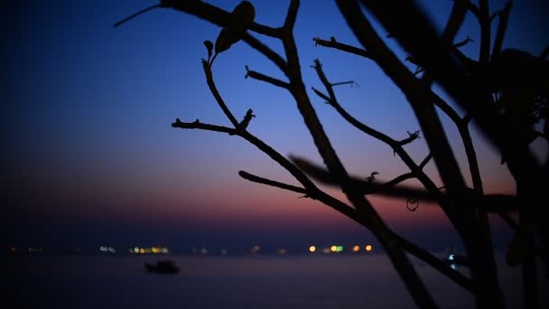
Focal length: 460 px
- how wide the silhouetted branch at (x=374, y=132) is?
- 0.020 meters.
- What's the physical length of the tree branch at (x=272, y=182)?
A) 0.166 meters
B) 0.025 meters
C) 0.048 meters
D) 0.089 meters
- A)
- The tree branch at (x=272, y=182) is how far from the silhouetted branch at (x=374, y=132)?
A) 0.236 meters
B) 0.477 meters
C) 0.678 meters
D) 0.335 meters
- D)
- please estimate depth for the silhouetted branch at (x=374, y=132)
A) 1.934 meters
B) 1.237 meters
C) 0.791 meters
- B)
